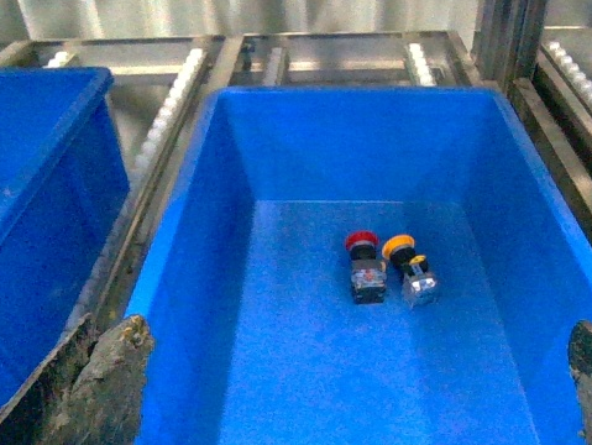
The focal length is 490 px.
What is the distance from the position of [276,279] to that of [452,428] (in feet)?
0.829

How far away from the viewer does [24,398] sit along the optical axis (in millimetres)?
76

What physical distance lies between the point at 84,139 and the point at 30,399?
0.580 meters

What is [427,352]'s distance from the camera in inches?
19.46

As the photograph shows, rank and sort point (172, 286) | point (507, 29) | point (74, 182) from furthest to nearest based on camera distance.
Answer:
1. point (507, 29)
2. point (74, 182)
3. point (172, 286)

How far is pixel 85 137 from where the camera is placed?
604 millimetres

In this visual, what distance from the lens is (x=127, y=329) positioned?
95mm

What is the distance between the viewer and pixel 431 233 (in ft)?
2.067

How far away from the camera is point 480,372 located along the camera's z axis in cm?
47.1

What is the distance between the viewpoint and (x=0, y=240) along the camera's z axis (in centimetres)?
41.1

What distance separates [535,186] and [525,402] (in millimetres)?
201

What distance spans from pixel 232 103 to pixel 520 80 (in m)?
0.600

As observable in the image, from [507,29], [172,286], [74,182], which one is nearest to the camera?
[172,286]

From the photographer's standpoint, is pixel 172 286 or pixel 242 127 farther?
pixel 242 127

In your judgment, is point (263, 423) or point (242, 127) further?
point (242, 127)

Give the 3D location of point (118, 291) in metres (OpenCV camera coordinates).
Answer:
(-0.197, 0.076, 0.553)

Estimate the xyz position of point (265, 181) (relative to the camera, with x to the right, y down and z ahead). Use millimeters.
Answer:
(-42, -57, 685)

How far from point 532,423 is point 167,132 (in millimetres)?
629

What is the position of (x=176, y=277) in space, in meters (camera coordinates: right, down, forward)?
(-0.100, 0.046, 0.417)

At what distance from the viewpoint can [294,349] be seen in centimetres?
51.0

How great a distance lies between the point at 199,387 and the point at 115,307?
14.0 cm

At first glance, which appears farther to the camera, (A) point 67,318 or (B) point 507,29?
(B) point 507,29

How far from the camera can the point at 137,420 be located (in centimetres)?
9.8
